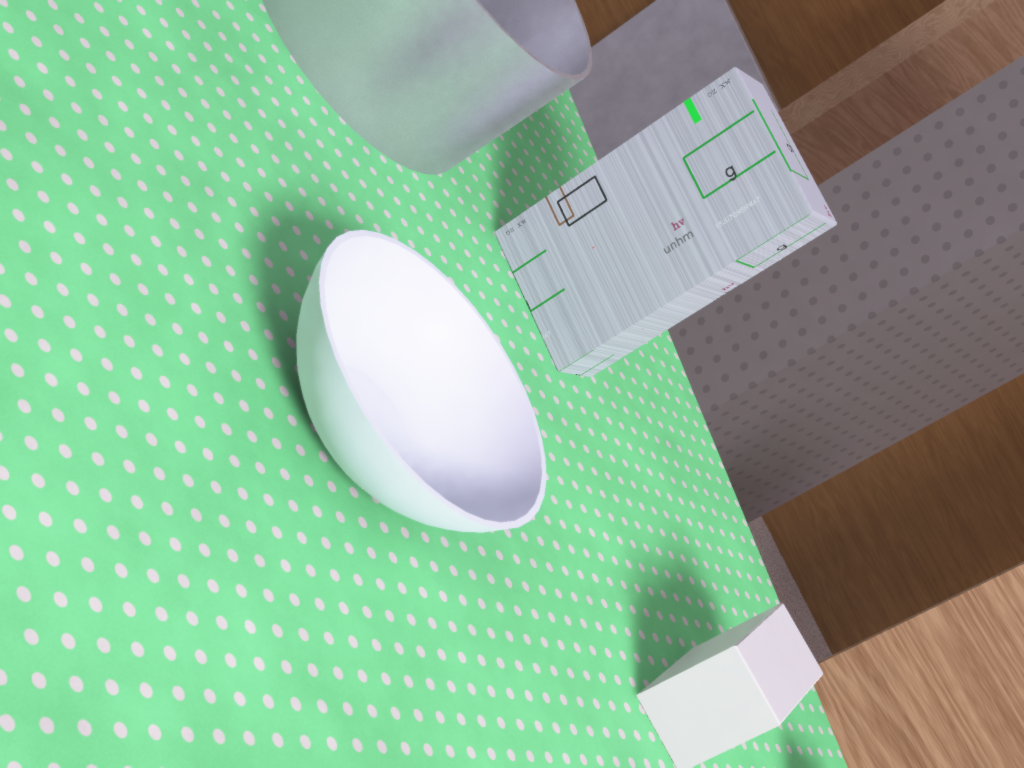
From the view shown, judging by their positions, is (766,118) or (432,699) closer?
(432,699)

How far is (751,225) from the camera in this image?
2.647 ft

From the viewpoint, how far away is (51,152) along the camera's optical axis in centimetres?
58.6

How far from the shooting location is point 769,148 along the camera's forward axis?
0.805 metres

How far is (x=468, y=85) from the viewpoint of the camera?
79.1 centimetres

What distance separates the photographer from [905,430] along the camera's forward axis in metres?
2.579

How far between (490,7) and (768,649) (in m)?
0.408

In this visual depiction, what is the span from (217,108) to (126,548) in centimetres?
26.2

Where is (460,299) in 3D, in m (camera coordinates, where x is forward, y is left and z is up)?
(0.701, 0.023, 0.037)

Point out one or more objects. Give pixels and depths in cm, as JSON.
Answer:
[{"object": "bowl", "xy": [416, 390], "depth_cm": 69.9}]

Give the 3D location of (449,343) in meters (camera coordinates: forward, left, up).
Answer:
(0.705, 0.028, 0.018)

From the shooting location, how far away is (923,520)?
363.4 cm

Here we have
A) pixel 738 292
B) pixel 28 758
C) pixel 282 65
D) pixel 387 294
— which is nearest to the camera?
pixel 28 758

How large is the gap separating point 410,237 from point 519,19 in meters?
0.187

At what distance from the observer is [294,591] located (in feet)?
1.865

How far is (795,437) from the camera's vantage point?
2.460 meters

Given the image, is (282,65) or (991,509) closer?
(282,65)

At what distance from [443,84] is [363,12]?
53mm
